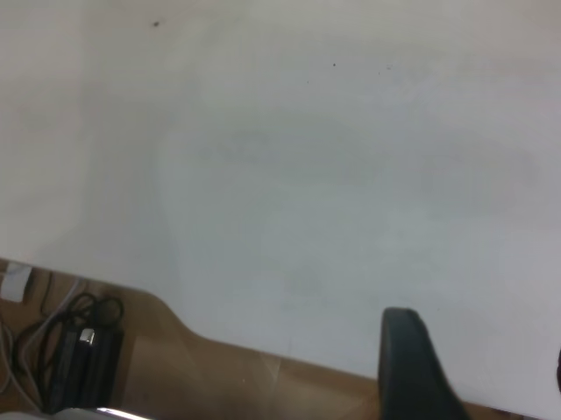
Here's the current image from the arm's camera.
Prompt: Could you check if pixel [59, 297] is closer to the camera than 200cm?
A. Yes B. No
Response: A.

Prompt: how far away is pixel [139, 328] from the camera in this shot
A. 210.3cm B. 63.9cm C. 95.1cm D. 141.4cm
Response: D.

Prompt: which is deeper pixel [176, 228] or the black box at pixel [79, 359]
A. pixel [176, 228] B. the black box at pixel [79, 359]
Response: B.

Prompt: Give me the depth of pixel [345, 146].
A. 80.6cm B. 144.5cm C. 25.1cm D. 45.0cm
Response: D.

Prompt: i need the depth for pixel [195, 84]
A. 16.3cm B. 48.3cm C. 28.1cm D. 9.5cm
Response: B.

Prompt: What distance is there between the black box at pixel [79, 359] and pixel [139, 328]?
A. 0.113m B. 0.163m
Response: B.

